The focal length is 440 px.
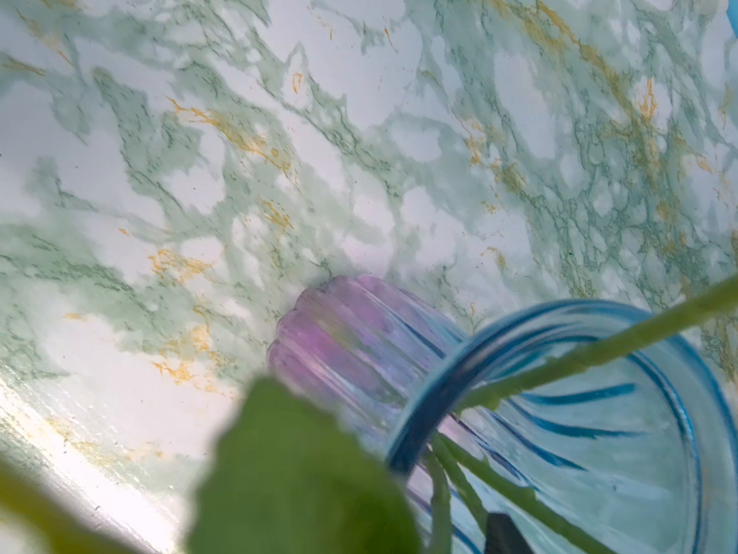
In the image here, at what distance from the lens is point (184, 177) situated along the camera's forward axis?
0.886ft

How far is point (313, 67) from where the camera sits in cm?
29.6

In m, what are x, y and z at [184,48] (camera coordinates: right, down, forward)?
(-0.109, -0.127, 0.269)

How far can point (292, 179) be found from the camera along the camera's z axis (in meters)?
0.29

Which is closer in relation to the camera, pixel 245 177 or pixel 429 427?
pixel 429 427

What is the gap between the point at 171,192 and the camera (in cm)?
26.8

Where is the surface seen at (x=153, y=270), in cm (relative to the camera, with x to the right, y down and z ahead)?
(-12.6, -0.4, 26.5)

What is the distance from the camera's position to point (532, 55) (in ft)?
1.17

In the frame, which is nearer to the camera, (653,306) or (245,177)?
(245,177)

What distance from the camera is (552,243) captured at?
365 mm

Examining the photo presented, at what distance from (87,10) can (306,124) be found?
13.0cm

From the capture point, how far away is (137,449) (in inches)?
10.35

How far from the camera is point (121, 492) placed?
26.0cm

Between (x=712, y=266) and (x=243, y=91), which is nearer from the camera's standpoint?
(x=243, y=91)

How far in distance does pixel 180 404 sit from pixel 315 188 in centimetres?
15.3

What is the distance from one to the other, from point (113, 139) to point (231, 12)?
0.10 metres

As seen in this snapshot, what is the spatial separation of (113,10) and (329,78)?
12.6 centimetres
